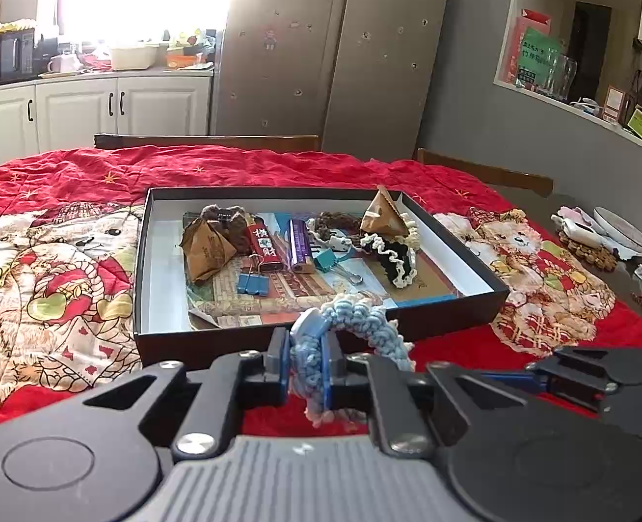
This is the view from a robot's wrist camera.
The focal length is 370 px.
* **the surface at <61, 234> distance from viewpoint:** 33cm
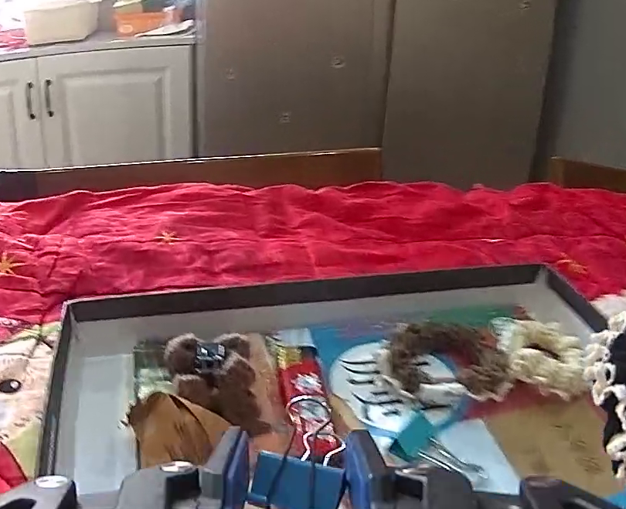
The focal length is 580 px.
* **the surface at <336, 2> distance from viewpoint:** 126cm
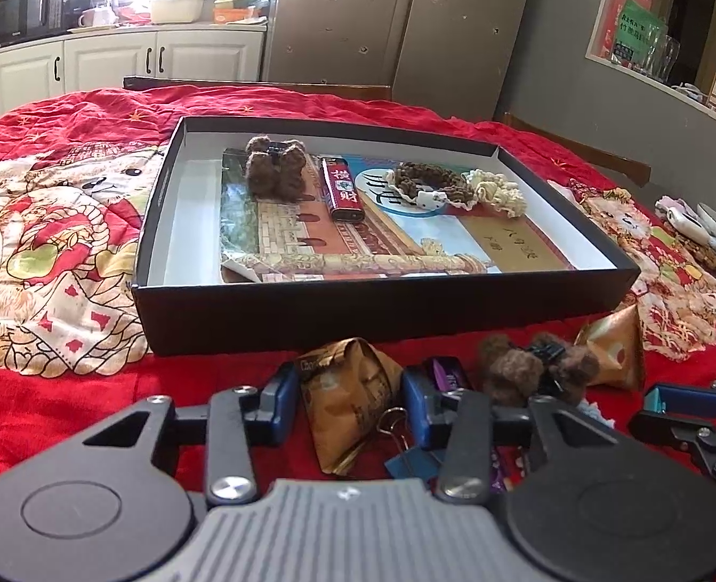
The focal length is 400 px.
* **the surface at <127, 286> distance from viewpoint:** 19cm
